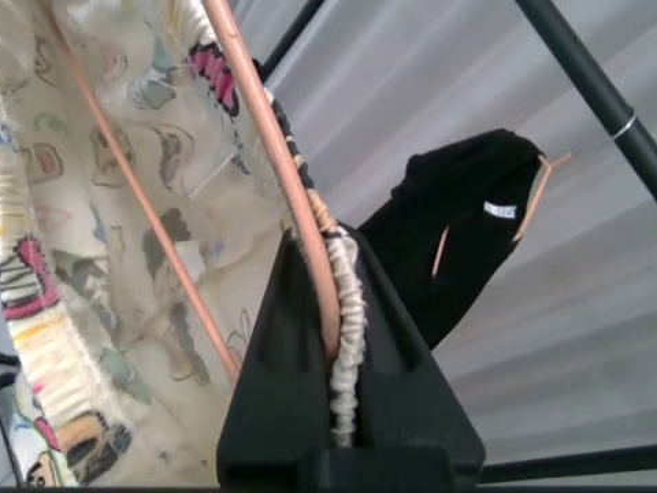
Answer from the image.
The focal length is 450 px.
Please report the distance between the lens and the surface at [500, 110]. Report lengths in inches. It's about 41.9 in away.
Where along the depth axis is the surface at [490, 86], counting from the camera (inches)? It's about 42.2 in away.
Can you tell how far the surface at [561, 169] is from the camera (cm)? It's 98.2 cm away.
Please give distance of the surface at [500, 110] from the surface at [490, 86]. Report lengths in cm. It comes to 6.0 cm.
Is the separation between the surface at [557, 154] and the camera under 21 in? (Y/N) N
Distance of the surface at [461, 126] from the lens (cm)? Its depth is about 113.5 cm.
